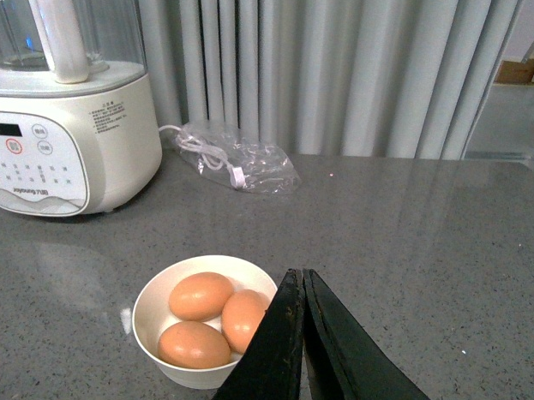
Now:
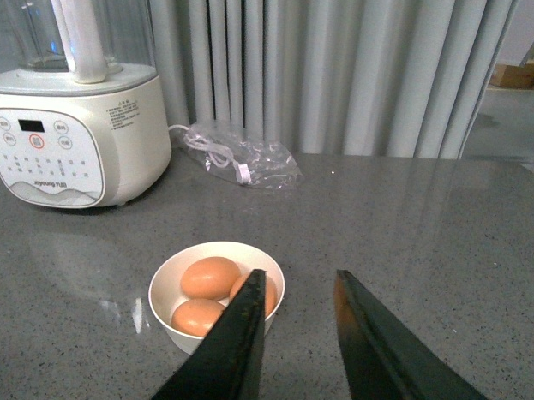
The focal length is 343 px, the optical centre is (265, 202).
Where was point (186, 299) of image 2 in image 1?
[174, 321]
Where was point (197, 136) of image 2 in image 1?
[190, 137]
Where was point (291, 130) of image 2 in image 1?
[288, 130]
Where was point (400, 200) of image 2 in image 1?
[402, 204]
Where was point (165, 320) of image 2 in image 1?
[150, 347]
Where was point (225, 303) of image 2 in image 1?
[215, 325]
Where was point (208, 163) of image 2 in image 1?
[201, 165]
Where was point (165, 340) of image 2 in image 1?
[152, 366]
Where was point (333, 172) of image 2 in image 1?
[331, 174]
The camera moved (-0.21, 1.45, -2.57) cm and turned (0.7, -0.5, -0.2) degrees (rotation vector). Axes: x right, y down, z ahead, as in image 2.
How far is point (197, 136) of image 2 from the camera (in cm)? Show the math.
Match in image 1: (190, 137)
Lens distortion: small
Without the rotation = (190, 137) rotated by (-0.7, 0.5, 0.2) degrees = (194, 141)
Parallax in y = 141 − 136 = 5 px, too small to triangulate
Estimated depth ≈ 65.1 cm
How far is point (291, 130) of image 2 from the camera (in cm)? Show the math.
Match in image 1: (288, 130)
Lens distortion: small
Without the rotation = (288, 130) rotated by (-0.7, 0.5, 0.2) degrees = (291, 134)
Parallax in y = 134 − 130 = 4 px, too small to triangulate
Estimated depth ≈ 70.8 cm
